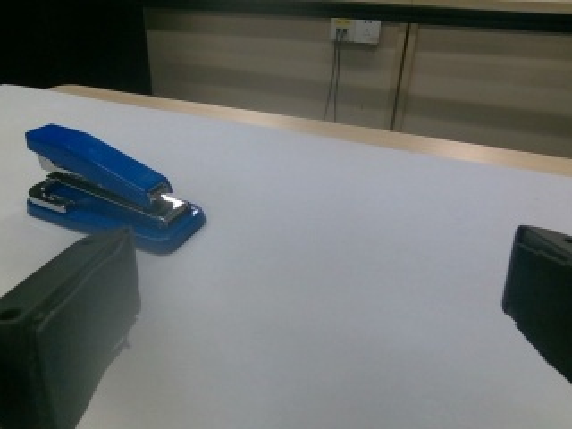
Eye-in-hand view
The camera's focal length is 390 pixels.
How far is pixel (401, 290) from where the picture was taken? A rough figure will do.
approx. 0.22 m
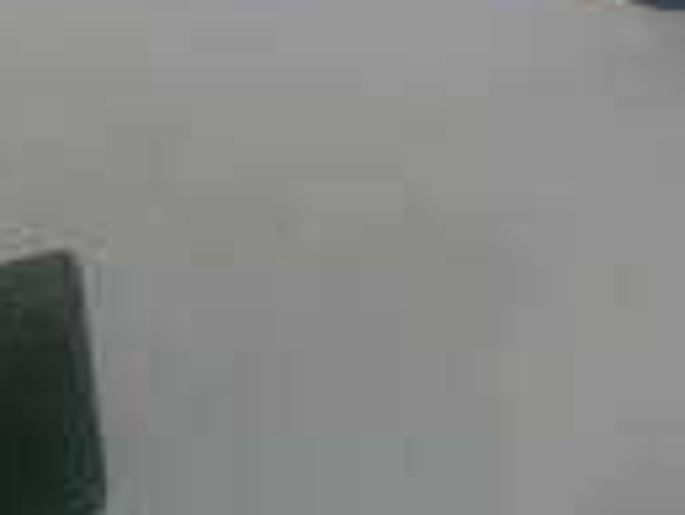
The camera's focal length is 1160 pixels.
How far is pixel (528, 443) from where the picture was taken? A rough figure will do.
approx. 0.17 m
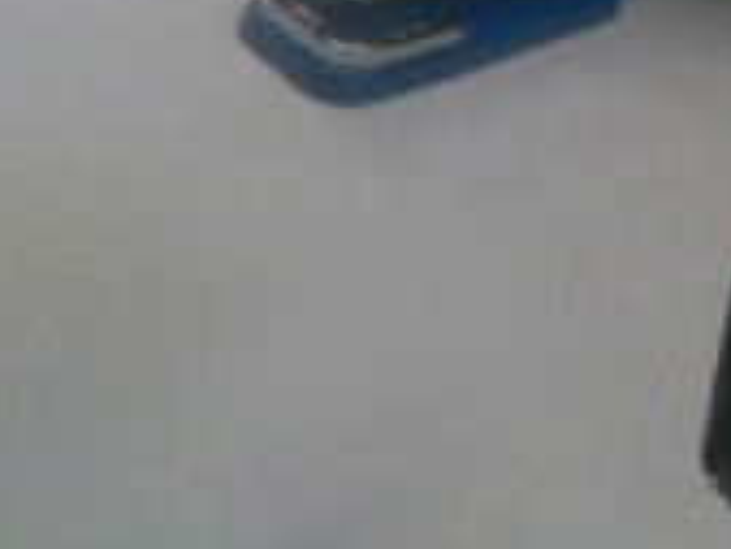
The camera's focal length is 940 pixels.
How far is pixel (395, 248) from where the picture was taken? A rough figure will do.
approx. 0.23 m
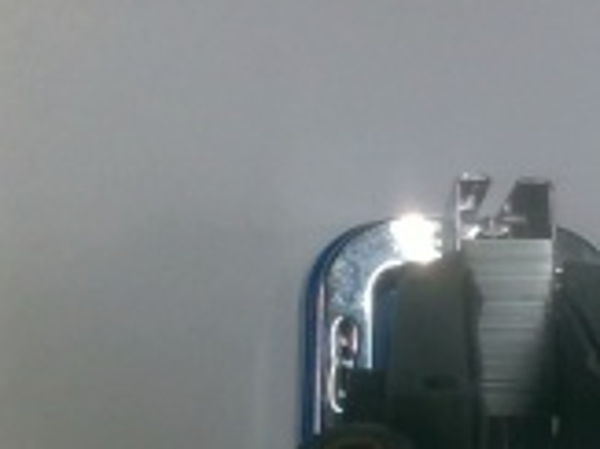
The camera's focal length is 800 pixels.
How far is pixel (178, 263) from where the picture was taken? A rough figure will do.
approx. 0.15 m
